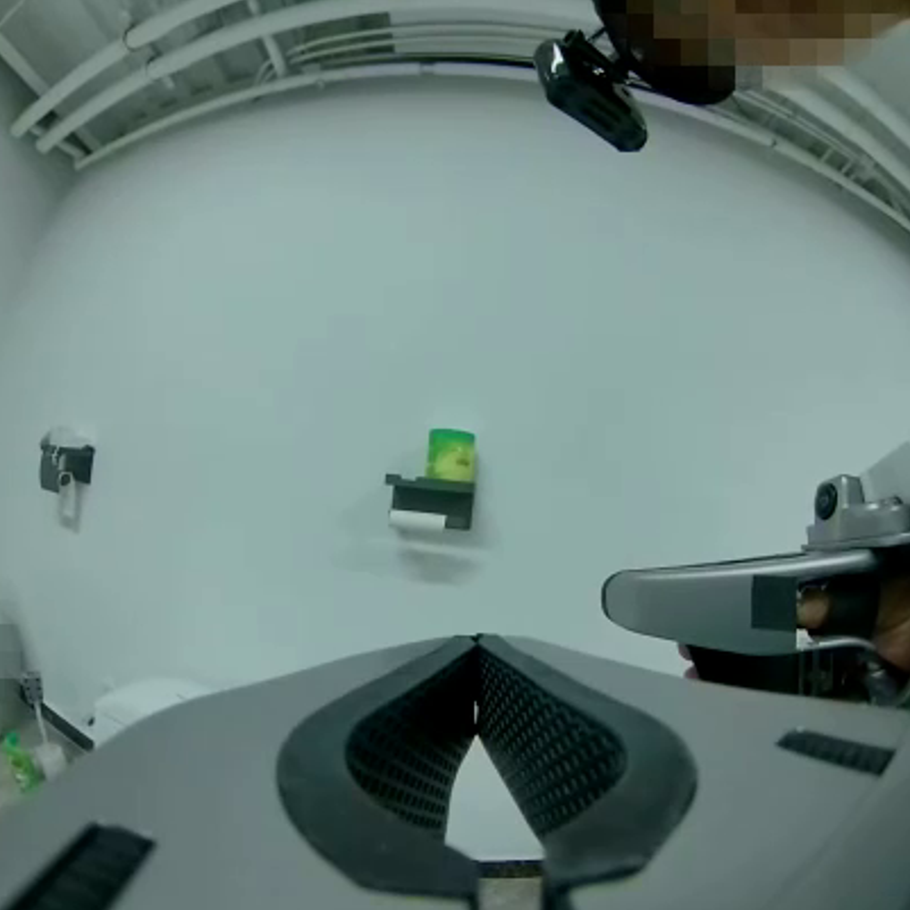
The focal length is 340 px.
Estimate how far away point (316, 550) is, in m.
0.69
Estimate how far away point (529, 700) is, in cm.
7.4
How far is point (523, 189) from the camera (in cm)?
79.1
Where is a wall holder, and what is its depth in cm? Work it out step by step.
Location: (425, 502)
Endpoints: (393, 502), (473, 508)
Apparent size = √((473 - 393)² + (508 - 502)²) = 80 px
True size ≈ 16.7 cm
Depth = focal length · true size / apparent size = 340 · 16.7 / 80 = 71.0 cm
